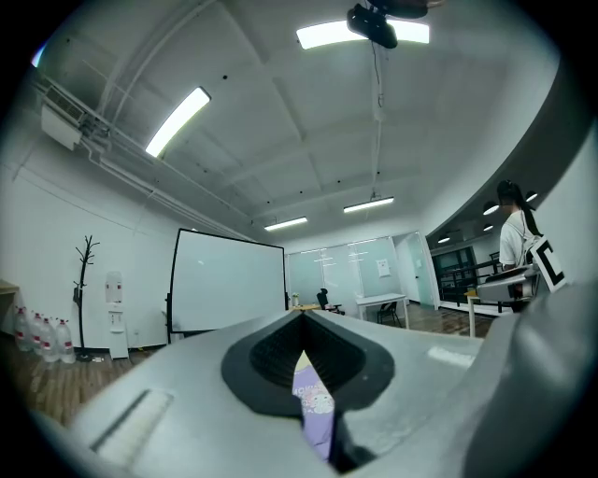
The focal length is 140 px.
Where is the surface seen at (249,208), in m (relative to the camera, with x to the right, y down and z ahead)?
(-1.613, -1.070, 4.320)

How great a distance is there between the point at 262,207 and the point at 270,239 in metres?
1.325

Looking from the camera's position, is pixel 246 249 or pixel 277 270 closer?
pixel 246 249

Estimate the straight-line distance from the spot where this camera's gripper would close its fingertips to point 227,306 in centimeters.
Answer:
135.0

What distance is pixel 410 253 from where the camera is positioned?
397.1 cm

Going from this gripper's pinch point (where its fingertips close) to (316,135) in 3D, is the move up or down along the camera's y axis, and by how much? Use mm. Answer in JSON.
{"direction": "up", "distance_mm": 2043}

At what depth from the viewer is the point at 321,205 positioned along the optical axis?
4270mm

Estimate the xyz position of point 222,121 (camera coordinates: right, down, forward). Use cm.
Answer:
(-128.7, -200.5, 174.6)

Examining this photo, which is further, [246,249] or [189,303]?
[246,249]

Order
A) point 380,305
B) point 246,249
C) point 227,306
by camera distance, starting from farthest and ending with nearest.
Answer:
point 380,305 → point 246,249 → point 227,306

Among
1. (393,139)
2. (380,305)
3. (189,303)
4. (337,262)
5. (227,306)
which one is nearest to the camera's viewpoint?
(189,303)

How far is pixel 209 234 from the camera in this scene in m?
1.209

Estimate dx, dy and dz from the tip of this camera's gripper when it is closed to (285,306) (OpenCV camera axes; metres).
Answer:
(-0.183, 0.715, 1.467)

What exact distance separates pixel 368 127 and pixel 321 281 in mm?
3913

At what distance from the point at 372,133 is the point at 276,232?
4135 mm

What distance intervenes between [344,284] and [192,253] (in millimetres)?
3681

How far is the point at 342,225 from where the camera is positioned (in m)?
4.364

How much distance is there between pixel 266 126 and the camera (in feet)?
6.587

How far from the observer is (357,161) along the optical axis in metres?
2.859

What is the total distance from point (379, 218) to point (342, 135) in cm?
275.0

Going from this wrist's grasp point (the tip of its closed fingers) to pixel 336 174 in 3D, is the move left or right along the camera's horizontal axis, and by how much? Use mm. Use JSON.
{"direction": "right", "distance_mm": 893}

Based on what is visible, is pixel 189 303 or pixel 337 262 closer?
pixel 189 303

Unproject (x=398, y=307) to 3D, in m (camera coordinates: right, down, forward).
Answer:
(2.589, 1.738, 3.083)

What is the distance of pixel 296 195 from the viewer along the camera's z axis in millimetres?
3900

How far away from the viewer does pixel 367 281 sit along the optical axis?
360.6cm

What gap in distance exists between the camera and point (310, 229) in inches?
185.09

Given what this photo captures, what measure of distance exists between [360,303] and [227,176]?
13.136 feet
